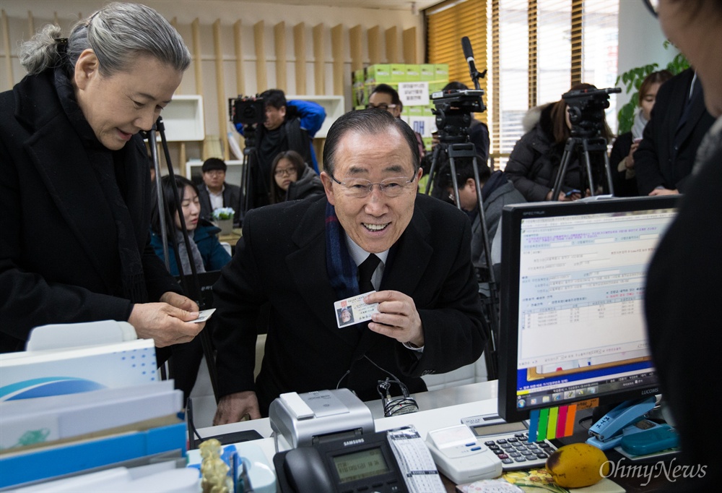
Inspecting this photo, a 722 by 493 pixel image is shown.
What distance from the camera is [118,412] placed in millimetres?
703

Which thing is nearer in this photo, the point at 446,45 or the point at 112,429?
the point at 112,429

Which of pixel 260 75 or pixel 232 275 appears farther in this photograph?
pixel 260 75

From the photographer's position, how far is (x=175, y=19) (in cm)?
730

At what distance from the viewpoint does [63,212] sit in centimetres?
134

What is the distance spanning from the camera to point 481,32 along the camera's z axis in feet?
24.5

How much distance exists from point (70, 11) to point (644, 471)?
7547 mm

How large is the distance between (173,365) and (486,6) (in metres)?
6.32

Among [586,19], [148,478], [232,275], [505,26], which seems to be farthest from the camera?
[505,26]

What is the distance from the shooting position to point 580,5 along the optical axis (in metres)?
6.01

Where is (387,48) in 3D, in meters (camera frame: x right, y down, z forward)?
(0.36, -2.70, 8.47)

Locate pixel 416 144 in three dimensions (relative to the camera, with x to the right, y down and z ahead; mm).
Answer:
(128, -235, 1443)

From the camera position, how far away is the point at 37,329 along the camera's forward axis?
0.79 meters

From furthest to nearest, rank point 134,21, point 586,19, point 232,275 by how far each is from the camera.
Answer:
point 586,19 → point 232,275 → point 134,21

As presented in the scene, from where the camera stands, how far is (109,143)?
1429 mm

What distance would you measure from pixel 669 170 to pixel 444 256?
76.3 inches

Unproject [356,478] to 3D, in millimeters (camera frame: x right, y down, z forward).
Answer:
(-7, 330, 884)

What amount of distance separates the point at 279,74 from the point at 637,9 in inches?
163

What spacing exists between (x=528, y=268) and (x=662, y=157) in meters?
2.37

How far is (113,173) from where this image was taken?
1506 millimetres

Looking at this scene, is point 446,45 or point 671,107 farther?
point 446,45

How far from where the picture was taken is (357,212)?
1.39m

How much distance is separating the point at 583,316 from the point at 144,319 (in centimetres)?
85
